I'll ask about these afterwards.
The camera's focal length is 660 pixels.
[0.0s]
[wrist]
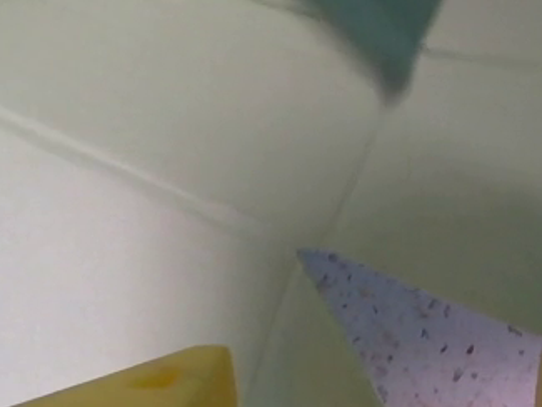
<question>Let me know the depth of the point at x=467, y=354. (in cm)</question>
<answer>About 16.5 cm.</answer>
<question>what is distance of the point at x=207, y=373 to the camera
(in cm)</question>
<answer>About 8.7 cm.</answer>
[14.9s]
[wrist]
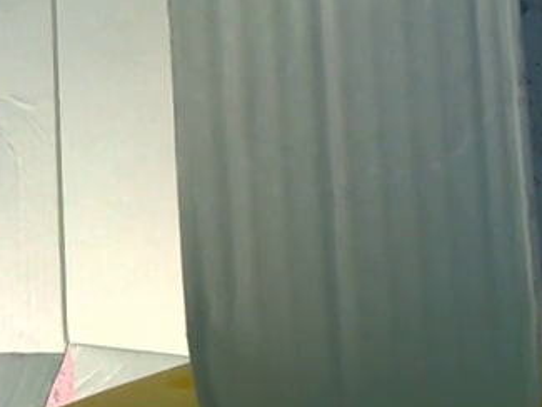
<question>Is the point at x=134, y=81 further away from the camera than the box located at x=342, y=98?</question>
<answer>Yes.</answer>
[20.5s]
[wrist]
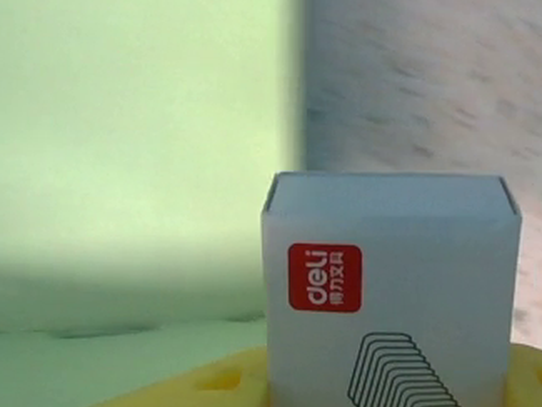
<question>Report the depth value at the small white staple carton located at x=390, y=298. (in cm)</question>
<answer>About 7.5 cm.</answer>
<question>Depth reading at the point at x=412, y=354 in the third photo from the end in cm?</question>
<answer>About 16.8 cm.</answer>
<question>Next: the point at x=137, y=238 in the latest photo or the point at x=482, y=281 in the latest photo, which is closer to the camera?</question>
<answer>The point at x=482, y=281 in the latest photo.</answer>
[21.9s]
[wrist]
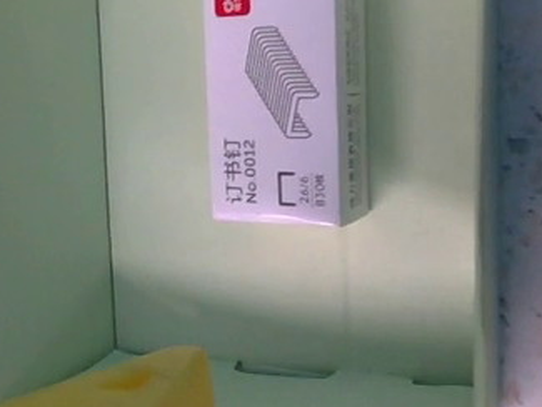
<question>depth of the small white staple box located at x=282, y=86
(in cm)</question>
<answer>About 13.1 cm.</answer>
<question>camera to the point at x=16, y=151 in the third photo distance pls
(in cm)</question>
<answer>About 17.3 cm.</answer>
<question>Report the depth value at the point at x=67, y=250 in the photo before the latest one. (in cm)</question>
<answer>About 17.6 cm.</answer>
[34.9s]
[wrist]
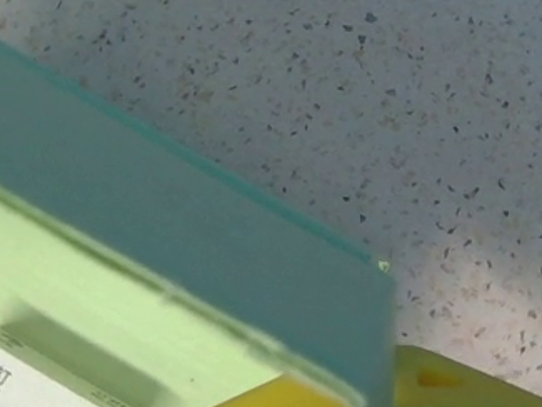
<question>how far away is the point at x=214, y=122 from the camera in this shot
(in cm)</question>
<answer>About 23.1 cm.</answer>
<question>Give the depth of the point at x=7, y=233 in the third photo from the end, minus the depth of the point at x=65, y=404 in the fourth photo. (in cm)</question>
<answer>9.7 cm.</answer>
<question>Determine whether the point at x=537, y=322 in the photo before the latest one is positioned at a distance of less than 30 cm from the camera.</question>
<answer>Yes.</answer>
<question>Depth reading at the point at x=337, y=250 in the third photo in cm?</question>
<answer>About 7.4 cm.</answer>
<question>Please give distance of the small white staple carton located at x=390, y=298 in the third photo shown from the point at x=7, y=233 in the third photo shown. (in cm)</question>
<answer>About 13.0 cm.</answer>
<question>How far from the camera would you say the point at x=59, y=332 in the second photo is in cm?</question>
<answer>About 25.6 cm.</answer>
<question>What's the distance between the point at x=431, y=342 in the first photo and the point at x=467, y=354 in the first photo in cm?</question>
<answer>About 1.0 cm.</answer>
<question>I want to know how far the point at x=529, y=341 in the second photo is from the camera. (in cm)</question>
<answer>About 6.7 cm.</answer>
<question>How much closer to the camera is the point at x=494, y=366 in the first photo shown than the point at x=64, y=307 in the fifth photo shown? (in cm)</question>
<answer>5.8 cm.</answer>
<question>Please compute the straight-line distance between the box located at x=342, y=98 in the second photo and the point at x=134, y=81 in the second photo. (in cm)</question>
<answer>About 16.3 cm.</answer>
